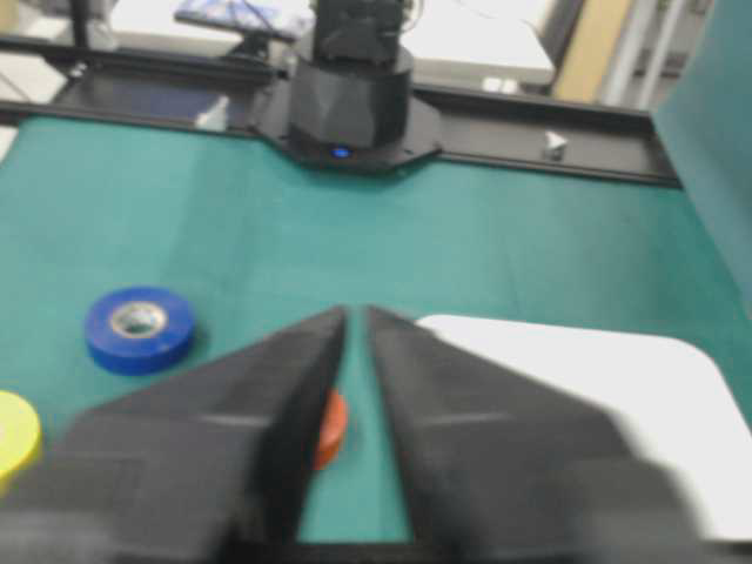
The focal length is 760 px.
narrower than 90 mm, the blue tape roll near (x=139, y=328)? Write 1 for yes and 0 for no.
1

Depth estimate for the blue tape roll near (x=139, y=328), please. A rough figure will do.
533 mm

